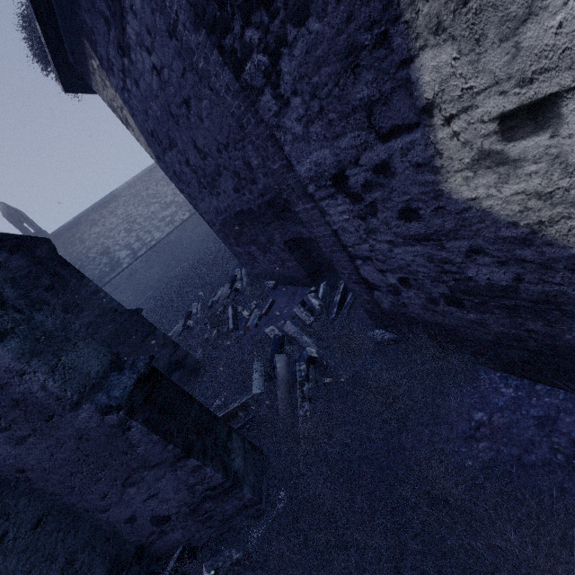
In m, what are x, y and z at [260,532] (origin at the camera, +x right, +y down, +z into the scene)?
(-0.26, 2.38, 2.80)

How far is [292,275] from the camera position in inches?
283

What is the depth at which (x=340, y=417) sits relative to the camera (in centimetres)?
330

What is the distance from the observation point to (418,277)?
9.14 ft

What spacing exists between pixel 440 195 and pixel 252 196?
4108 mm

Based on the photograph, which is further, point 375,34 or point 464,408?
point 464,408

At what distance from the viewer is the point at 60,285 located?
489cm

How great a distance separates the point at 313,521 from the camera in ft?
8.43

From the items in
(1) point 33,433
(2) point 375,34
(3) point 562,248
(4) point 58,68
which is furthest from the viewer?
(4) point 58,68

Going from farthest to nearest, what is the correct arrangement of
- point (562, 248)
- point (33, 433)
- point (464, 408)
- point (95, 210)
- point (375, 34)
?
point (95, 210) → point (464, 408) → point (33, 433) → point (562, 248) → point (375, 34)

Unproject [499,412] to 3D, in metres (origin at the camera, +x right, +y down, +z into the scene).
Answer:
(1.98, 1.17, 2.69)

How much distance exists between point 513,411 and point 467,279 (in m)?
1.35

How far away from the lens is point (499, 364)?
2871mm

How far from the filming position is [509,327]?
2430mm

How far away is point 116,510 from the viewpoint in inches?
109

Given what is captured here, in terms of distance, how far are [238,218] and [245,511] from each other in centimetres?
553

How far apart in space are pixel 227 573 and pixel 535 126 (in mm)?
4286

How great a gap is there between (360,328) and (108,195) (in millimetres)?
32589

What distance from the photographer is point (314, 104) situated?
86.2 inches

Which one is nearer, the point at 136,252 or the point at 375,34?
the point at 375,34

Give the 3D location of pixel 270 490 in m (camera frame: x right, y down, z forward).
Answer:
(-0.18, 2.17, 3.06)

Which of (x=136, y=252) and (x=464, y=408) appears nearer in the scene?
(x=464, y=408)

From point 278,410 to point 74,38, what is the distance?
823 cm
